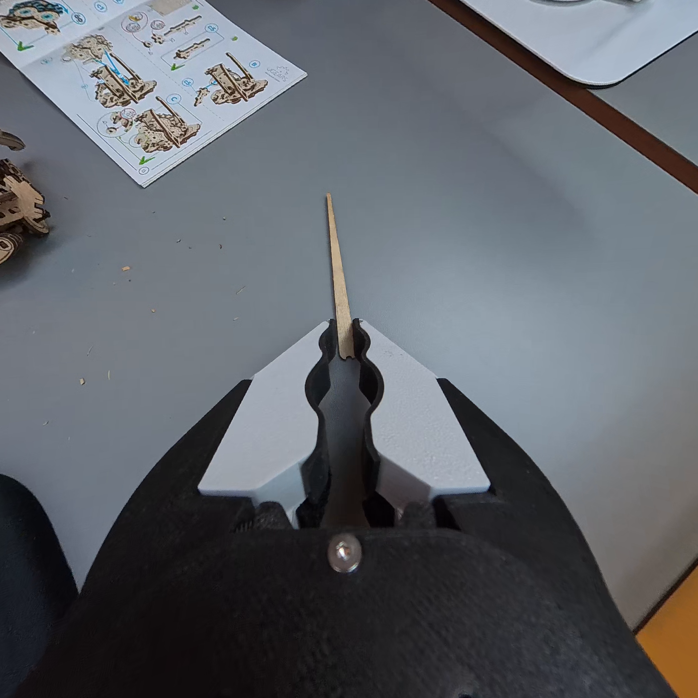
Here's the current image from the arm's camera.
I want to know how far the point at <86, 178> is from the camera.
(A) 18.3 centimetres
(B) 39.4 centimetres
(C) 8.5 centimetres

(A)

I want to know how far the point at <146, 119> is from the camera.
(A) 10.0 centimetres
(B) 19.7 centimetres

(B)

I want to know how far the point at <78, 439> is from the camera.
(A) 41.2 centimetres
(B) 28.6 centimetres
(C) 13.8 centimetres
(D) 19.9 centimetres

(C)

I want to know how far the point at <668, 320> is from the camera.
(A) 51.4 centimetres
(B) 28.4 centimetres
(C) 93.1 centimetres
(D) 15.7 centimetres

(D)

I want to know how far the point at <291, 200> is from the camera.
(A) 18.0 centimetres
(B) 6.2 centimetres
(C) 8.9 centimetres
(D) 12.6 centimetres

(A)

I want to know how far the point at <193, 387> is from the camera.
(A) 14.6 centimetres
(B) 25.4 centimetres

(A)

